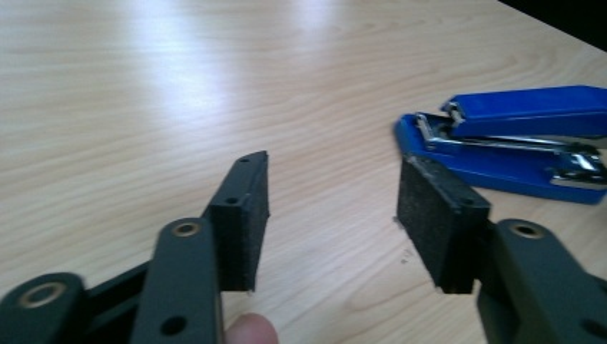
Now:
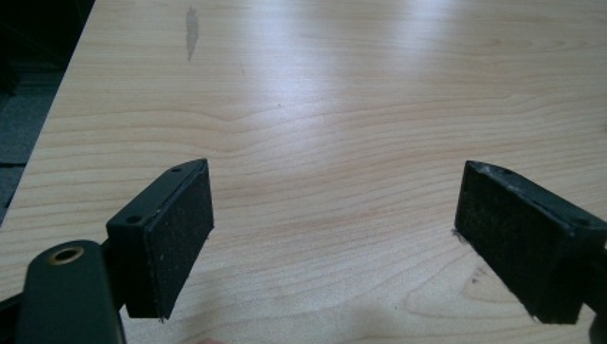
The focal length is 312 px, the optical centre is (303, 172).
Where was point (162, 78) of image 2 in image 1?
out of view
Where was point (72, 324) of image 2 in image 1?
on the gripper
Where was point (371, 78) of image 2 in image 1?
[101, 102]
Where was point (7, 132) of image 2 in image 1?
out of view
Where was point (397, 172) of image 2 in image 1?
[72, 252]
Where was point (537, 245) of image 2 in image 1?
on the gripper
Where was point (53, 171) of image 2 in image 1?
out of view
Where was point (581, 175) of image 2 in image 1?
[349, 190]
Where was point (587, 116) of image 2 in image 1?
[377, 109]
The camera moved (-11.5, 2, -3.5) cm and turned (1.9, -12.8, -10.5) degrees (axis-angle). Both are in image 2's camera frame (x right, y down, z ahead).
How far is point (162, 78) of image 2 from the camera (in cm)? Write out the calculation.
Same point in image 1: out of view, so can't triangulate
Depth ≈ 19.4 cm
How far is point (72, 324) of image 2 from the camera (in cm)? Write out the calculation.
Same point in image 1: it moves with the camera, so can't triangulate
Depth ≈ 4.7 cm
